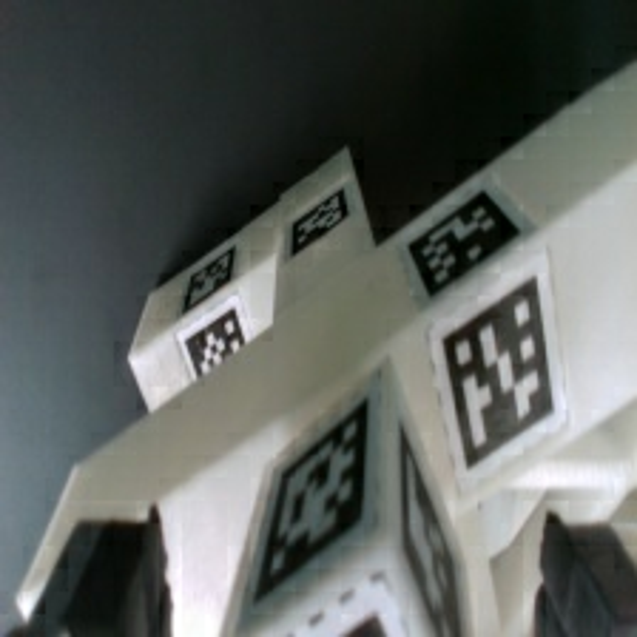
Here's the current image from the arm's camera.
Need depth of point x=604, y=408 from the camera. Answer: Roughly 101 mm.
which one closer to camera, point x=530, y=396 or point x=245, y=319? Answer: Point x=530, y=396.
closest to cam between point x=220, y=413 and point x=143, y=132? Answer: Point x=220, y=413.
Give me the depth of point x=521, y=118. Answer: Roughly 183 mm.
